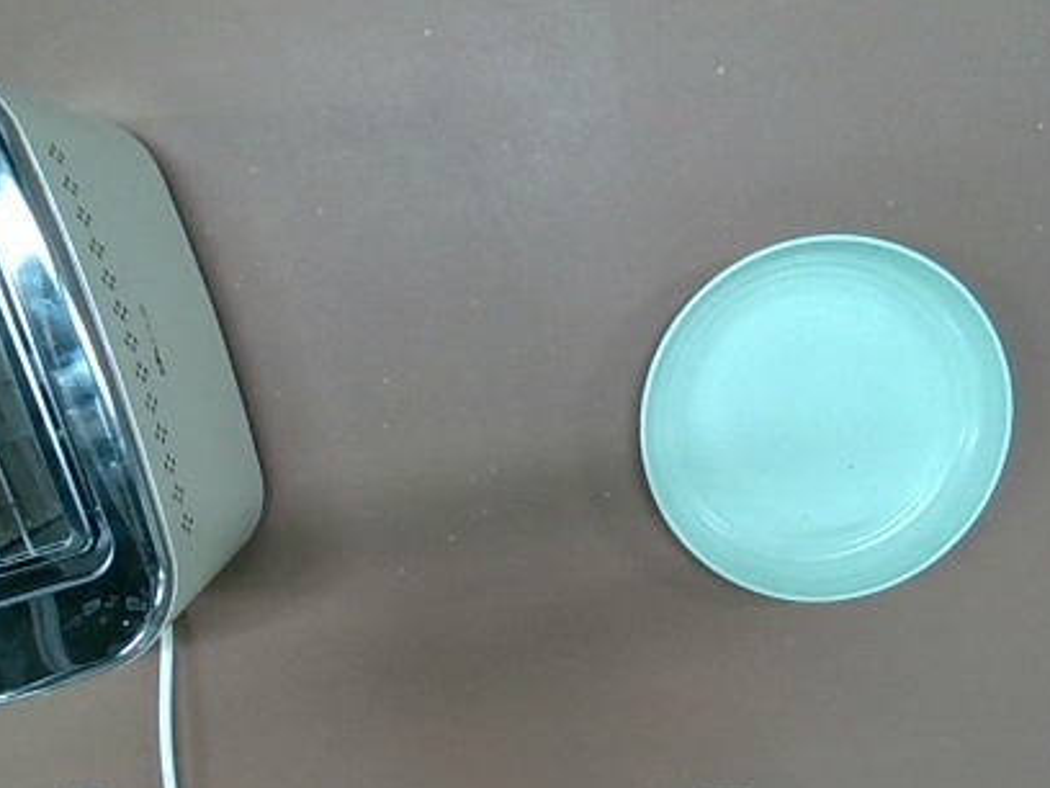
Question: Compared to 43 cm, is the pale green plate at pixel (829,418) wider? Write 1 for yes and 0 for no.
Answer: 0

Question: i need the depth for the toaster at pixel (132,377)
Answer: 40.0 cm

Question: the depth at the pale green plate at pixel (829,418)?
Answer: 55.2 cm

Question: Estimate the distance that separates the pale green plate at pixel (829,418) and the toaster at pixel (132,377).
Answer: 36.7 cm

